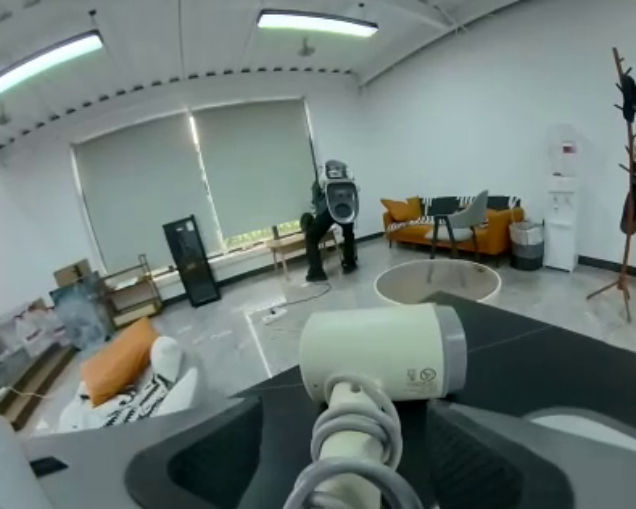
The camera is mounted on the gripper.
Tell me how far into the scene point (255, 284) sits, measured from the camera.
That's 321.5 cm.
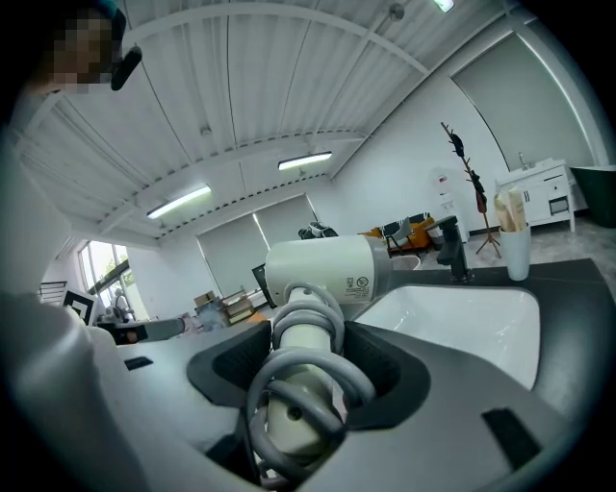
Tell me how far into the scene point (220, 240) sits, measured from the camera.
That's 367.8 cm.
